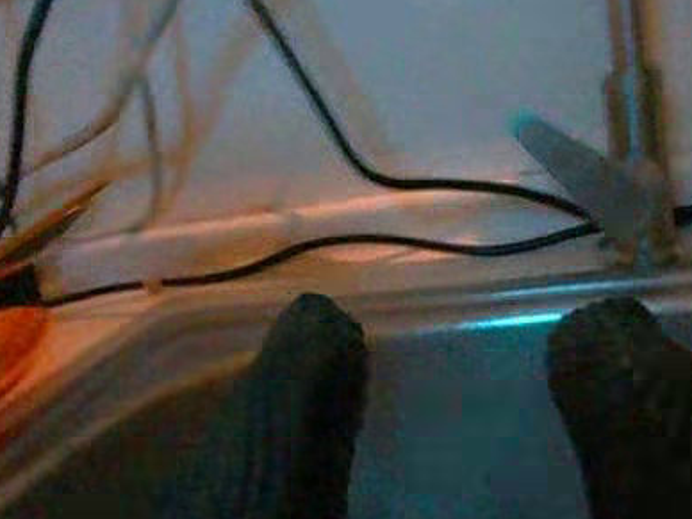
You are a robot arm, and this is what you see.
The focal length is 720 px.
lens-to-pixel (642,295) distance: 30.7 centimetres
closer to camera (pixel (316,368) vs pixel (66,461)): pixel (316,368)
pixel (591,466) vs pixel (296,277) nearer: pixel (591,466)
